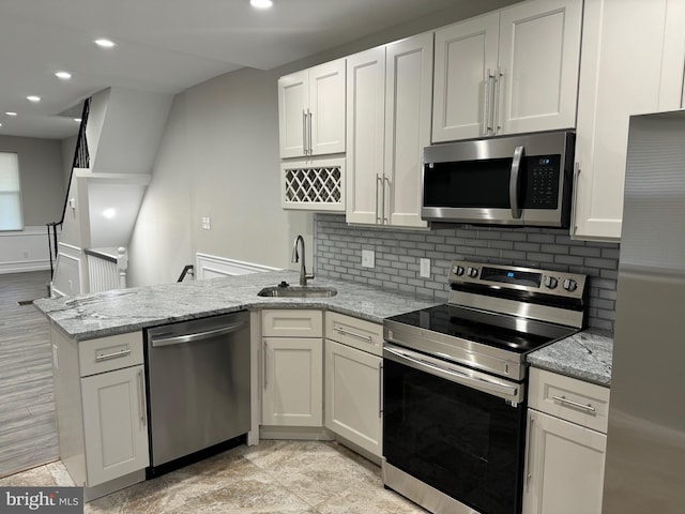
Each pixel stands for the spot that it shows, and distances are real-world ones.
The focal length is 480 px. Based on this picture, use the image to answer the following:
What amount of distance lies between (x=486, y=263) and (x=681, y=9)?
133 centimetres

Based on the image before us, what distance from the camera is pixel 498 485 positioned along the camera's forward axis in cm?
195

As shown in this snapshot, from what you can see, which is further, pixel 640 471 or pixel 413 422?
pixel 413 422

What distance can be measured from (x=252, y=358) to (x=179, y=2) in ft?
6.59

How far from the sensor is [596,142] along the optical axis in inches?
72.3

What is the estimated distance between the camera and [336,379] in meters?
2.77

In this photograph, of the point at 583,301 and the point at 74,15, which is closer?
the point at 583,301

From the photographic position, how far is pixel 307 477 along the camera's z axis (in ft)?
8.53

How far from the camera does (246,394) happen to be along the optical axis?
9.39ft

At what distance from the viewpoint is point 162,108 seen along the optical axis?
519cm

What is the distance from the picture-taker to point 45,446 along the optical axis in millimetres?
2904

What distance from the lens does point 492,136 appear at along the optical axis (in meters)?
2.15

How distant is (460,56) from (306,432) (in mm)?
2291

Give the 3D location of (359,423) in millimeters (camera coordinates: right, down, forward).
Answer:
(92, 927, 2666)

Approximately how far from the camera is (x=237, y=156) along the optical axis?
14.2ft

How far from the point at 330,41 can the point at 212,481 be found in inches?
109

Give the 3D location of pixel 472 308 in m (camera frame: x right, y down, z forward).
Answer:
(0.69, 0.28, 2.55)

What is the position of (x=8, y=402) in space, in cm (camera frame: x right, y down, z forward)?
(-244, 106, 349)

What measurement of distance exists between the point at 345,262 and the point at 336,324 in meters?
0.79

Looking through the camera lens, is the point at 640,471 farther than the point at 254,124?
No

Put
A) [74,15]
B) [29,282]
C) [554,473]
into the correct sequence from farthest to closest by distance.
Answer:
[29,282] → [74,15] → [554,473]

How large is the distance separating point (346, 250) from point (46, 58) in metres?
2.86

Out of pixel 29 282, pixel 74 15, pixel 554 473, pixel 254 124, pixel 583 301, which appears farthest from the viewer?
pixel 29 282
